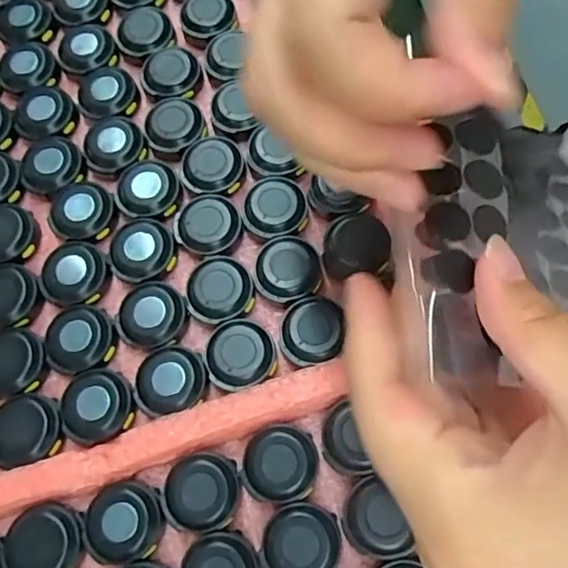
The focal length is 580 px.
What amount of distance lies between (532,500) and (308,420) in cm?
12.4

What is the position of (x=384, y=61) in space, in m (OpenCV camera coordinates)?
(0.022, -0.048, 0.127)

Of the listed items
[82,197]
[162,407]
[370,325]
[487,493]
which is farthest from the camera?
[82,197]

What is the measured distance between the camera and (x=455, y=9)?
0.445ft

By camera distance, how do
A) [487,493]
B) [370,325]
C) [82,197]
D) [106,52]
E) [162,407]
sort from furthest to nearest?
[106,52] > [82,197] > [162,407] > [370,325] > [487,493]

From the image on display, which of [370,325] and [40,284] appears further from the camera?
[40,284]

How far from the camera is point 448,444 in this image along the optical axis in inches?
5.39

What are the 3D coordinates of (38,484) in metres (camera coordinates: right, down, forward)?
(-0.097, 0.079, 0.228)

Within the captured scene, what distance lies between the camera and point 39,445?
0.236 m

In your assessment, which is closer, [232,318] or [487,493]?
[487,493]

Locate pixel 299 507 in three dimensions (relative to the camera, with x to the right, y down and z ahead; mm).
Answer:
(6, 86, 224)

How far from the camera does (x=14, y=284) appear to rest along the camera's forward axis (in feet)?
0.854

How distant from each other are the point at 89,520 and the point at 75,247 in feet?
0.384

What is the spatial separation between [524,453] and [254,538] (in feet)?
0.425

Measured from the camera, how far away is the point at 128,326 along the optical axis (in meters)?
0.251

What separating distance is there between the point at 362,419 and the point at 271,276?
115mm

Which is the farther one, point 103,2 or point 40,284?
point 103,2

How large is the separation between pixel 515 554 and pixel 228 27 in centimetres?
27.2

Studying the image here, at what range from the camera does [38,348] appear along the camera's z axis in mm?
250

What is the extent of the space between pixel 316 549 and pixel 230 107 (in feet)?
0.655

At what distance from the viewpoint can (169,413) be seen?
0.237m

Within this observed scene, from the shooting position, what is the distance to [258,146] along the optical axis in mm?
275

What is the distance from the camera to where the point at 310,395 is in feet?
0.771
